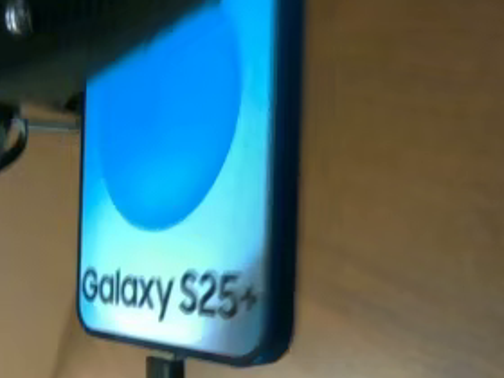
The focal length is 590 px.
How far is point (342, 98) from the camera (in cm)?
43.7
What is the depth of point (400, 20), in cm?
39.9
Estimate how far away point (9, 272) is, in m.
0.845
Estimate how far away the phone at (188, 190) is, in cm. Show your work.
Physical span: about 7.2 cm
Edges: (183, 353), (195, 11)
Apparent span = sqrt((195 - 183)^2 + (353 - 11)^2) = 342 px
Distance from the camera = focal length * physical span / apparent span = 590 * 7.2 / 342 = 12.4 cm
